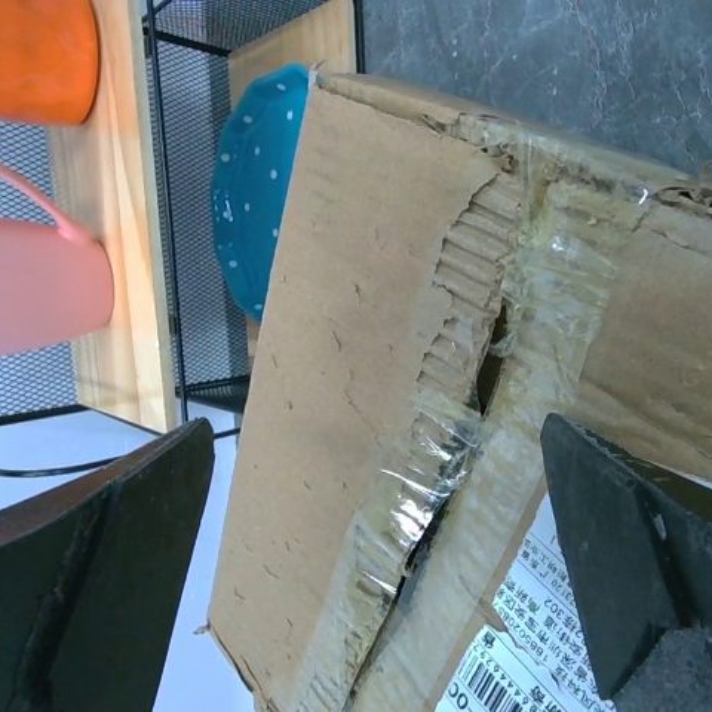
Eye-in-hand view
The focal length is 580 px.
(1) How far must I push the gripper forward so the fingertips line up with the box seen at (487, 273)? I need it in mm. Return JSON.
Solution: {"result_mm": 30}
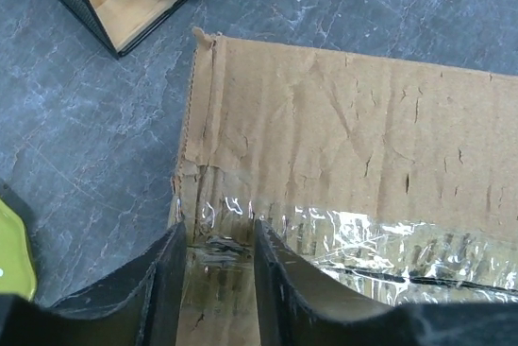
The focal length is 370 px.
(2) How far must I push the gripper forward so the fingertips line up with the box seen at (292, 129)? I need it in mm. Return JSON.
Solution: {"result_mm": 37}
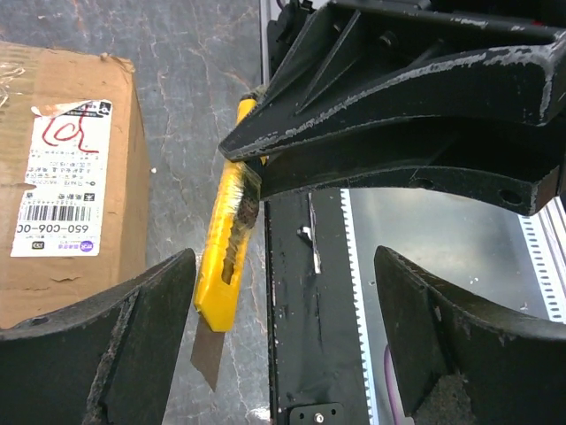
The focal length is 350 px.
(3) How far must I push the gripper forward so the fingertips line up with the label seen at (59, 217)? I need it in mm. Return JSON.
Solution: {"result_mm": 69}
